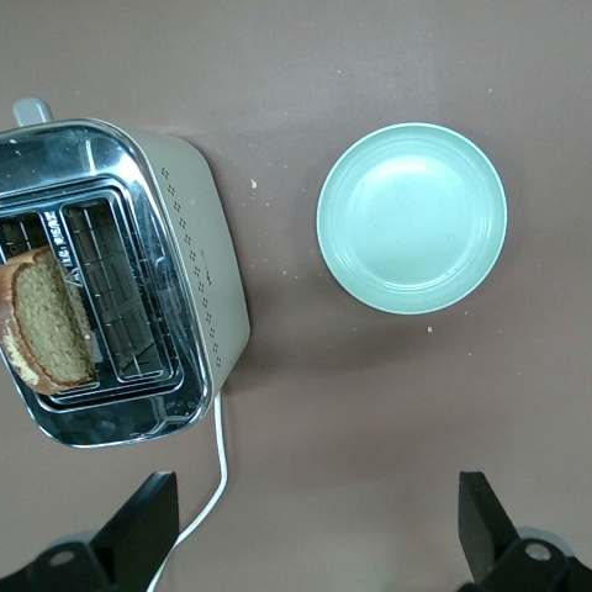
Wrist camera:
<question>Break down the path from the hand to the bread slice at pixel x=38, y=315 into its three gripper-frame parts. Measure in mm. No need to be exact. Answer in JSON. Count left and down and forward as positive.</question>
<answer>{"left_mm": 214, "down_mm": -37, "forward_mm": 179}</answer>
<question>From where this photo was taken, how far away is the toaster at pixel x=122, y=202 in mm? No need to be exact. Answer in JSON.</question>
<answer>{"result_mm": 338}</answer>
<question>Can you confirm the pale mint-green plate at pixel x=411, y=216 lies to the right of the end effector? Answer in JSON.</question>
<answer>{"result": true}</answer>
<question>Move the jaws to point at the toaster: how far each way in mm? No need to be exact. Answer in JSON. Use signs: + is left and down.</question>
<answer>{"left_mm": 152, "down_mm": -117}</answer>
